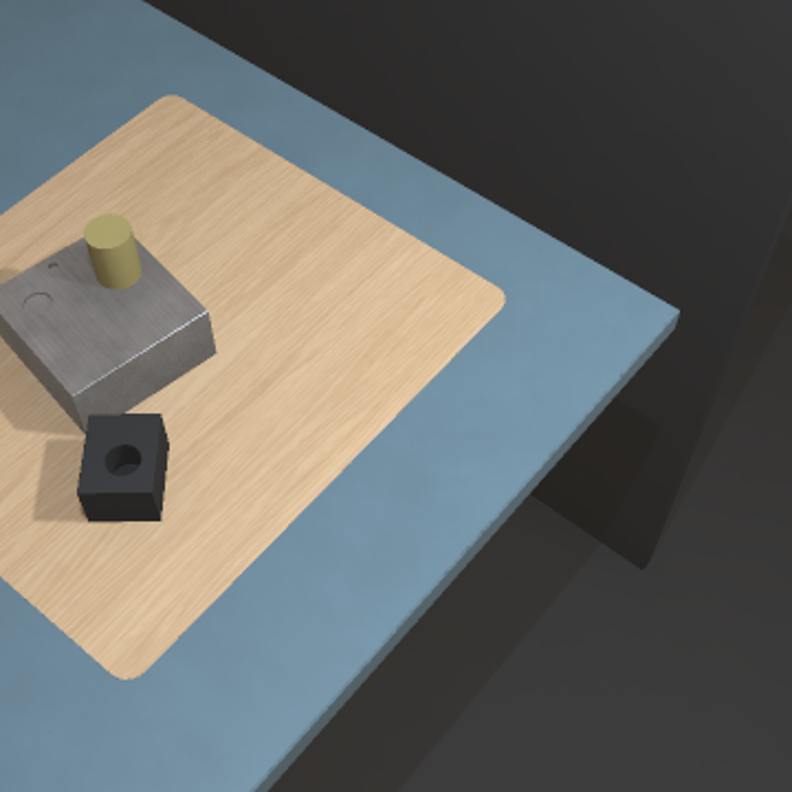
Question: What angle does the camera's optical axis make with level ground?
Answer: 55 degrees.

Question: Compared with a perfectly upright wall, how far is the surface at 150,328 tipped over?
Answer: 89 degrees.

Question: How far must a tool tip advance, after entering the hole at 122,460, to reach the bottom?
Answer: 2.8 cm.

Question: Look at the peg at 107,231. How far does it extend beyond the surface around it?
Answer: 4.9 cm.

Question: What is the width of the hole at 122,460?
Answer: 2.8 cm.

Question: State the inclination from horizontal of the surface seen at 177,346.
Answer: 89 degrees.

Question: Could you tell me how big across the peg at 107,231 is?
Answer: 3.8 cm.

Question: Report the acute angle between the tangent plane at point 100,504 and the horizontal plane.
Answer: 89 degrees.

